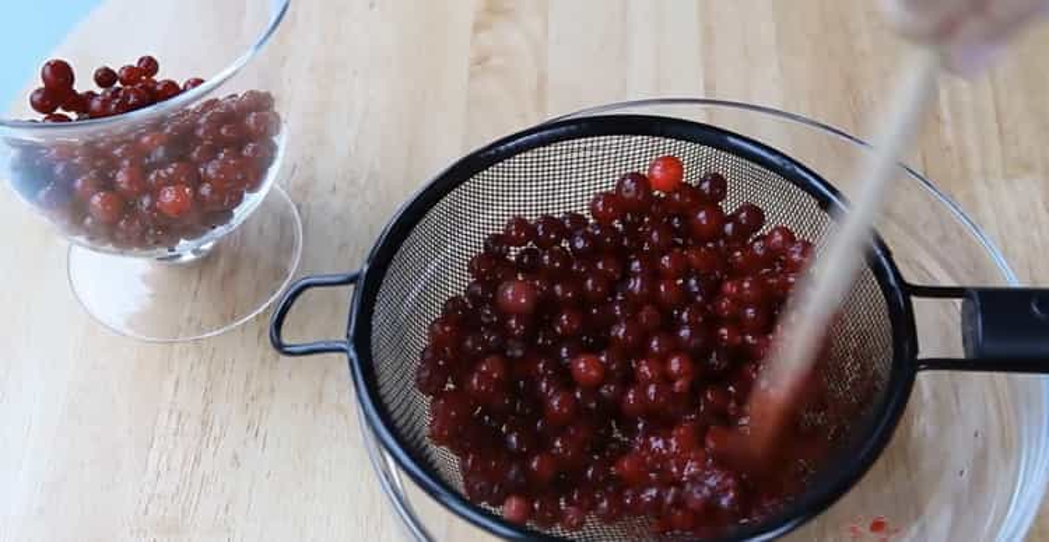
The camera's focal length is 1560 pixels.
* **camera-to-glass bowl base distance:** 57.5 centimetres
* **the sieve side grip at pixel column 291, row 303 depth (from camera):** 49.6 centimetres
* **point column 79, row 202 depth (from camera):** 52.3 centimetres
* **deeper object, point column 634, row 378 vs point column 975, row 105:** point column 975, row 105
* **depth of the pile of red berries at pixel column 147, row 160:** 51.8 centimetres
* **viewer distance to point column 168, row 153:** 52.0 centimetres
* **the pile of red berries at pixel column 147, row 160 ↔ the sieve side grip at pixel column 291, row 303 distance:** 7.3 centimetres
